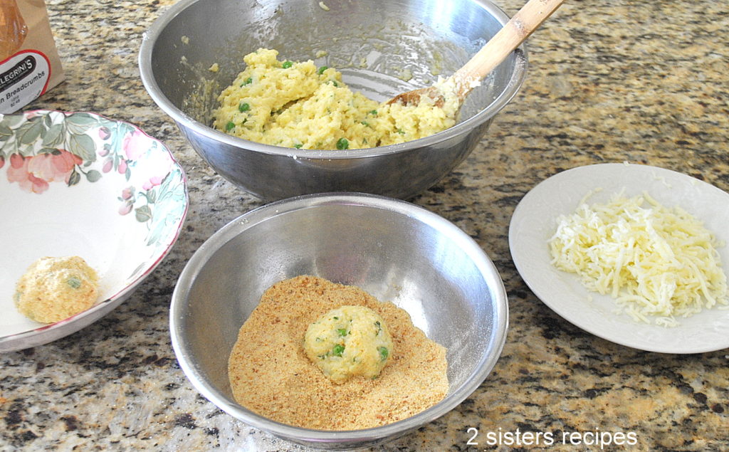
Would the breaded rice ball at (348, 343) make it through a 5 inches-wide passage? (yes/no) Yes
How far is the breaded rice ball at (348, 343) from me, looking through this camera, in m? 0.591 metres
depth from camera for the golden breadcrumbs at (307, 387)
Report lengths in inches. 23.2 inches
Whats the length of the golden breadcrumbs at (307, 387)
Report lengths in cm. 14.2 centimetres
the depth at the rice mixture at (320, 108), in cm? 73.3 centimetres
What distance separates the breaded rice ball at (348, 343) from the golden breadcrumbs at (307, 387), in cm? 3.9 centimetres
